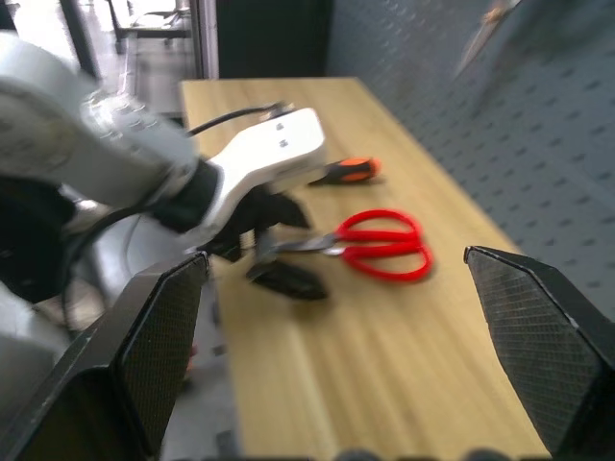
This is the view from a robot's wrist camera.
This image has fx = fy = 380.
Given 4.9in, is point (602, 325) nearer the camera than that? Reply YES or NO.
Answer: YES
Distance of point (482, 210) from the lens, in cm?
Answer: Its depth is about 39.5cm.
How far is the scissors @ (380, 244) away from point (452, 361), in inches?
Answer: It's about 4.8in.
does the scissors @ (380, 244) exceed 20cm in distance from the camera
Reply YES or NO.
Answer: YES
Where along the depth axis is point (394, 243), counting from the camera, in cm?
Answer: 35.7cm or so.
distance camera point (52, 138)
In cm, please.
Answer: The depth is 18.6cm.
